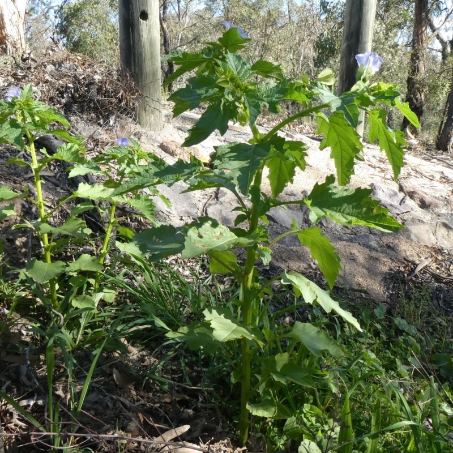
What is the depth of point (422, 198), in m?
4.453
